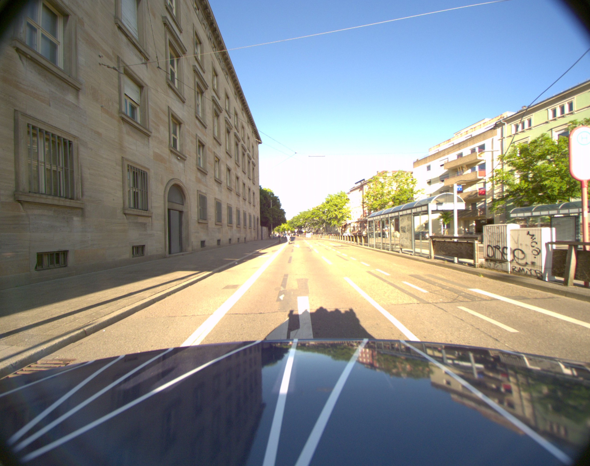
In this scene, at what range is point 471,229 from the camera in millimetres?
32239

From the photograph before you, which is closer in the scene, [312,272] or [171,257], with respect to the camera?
[312,272]

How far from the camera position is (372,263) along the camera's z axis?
10.2 m

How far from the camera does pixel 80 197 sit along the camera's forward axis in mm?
7170

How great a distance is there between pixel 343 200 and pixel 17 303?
211 ft

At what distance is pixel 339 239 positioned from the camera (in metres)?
30.3

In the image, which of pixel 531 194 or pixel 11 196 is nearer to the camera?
pixel 11 196

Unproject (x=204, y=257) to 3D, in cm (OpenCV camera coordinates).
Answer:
(-601, 143, 1361)

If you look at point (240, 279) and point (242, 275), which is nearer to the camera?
point (240, 279)

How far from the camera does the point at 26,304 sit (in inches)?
187

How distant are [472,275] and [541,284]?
1.50 m

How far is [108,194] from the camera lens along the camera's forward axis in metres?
8.22

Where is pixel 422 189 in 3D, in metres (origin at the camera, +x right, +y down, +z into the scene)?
(23.81, -8.56, 39.04)

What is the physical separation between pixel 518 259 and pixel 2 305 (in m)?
12.8

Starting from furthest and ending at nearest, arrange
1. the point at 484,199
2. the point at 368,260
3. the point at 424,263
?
the point at 484,199, the point at 368,260, the point at 424,263

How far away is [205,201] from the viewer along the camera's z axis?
16.8 meters

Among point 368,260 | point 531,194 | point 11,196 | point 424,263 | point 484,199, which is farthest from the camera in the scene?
point 484,199

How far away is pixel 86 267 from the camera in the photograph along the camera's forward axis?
24.0 ft

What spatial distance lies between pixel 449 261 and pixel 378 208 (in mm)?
40436

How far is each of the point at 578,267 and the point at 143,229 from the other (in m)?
14.7

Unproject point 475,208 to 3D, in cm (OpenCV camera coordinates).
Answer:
(2773, -415, 3208)

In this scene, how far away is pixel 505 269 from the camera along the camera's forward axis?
6.09 metres

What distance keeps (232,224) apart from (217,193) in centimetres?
464
